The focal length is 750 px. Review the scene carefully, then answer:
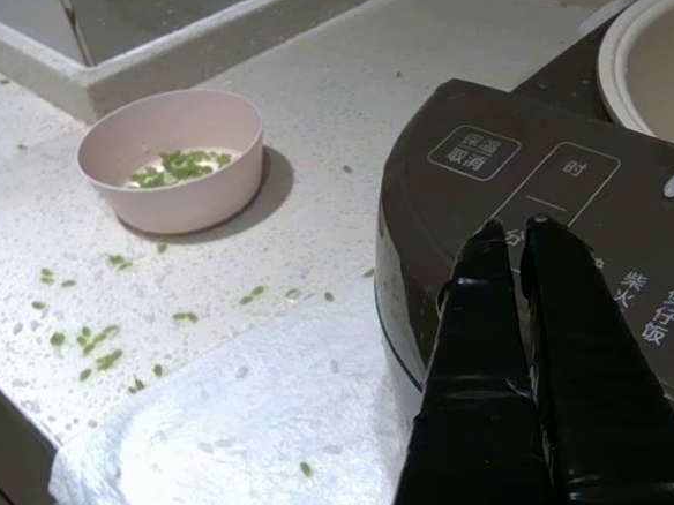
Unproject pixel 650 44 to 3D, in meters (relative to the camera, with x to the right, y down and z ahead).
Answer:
(0.137, -0.092, 0.307)

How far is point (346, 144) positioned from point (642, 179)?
0.409m

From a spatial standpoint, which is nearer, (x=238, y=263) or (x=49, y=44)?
(x=238, y=263)

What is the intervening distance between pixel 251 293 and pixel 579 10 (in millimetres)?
458

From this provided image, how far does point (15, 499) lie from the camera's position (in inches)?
30.05

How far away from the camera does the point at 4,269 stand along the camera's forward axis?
0.510m

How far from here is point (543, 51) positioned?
0.647 metres

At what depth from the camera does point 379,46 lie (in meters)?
0.688

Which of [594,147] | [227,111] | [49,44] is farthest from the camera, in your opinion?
[49,44]

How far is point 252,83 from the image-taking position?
0.659 metres

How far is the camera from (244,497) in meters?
0.348

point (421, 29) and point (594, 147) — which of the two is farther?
point (421, 29)

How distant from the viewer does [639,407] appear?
84mm

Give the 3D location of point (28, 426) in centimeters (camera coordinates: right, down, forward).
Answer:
(-16.0, 9.3, 41.8)

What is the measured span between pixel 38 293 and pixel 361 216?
204 mm

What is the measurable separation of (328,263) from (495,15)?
0.376 metres

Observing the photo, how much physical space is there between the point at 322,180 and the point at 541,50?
0.851 ft

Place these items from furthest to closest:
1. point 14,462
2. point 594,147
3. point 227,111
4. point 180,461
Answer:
1. point 14,462
2. point 227,111
3. point 180,461
4. point 594,147

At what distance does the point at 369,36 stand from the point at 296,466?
0.468 m

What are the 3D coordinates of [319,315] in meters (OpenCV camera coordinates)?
(-0.009, 0.037, 0.429)

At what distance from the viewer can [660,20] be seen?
0.309 meters

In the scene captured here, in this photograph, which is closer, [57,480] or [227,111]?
[57,480]

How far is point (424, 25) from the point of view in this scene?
2.335 feet
